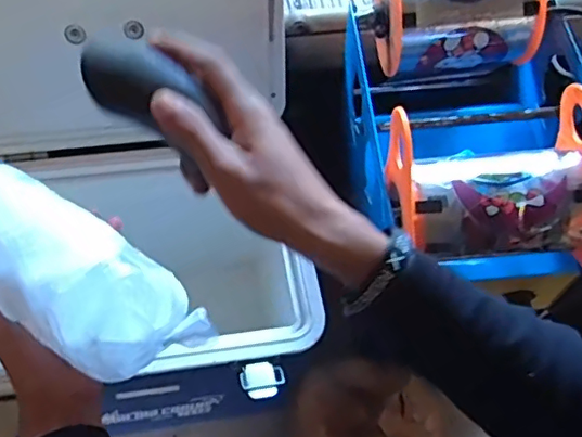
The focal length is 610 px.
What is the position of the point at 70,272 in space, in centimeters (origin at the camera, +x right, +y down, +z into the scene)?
(-16.4, 3.9, 45.1)

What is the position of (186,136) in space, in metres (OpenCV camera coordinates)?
(-0.060, -0.048, 0.346)

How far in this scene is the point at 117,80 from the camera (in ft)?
1.21

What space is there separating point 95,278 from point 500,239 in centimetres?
30.5

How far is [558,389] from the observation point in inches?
14.01

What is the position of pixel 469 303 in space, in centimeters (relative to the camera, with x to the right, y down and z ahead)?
(10.7, 5.0, 36.9)

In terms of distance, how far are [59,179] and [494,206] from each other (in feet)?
1.57

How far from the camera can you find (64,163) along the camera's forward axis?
2.228ft

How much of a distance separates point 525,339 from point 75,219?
0.34m

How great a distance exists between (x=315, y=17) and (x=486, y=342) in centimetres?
43.4

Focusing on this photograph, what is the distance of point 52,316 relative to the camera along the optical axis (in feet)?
1.45

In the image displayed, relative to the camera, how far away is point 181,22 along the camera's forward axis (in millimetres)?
635

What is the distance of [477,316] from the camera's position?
367 millimetres

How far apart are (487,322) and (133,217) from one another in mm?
600

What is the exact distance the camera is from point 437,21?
22.27 inches

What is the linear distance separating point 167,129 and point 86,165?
372 millimetres

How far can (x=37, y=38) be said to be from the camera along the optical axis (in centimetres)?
61.3

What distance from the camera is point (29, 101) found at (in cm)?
63.7
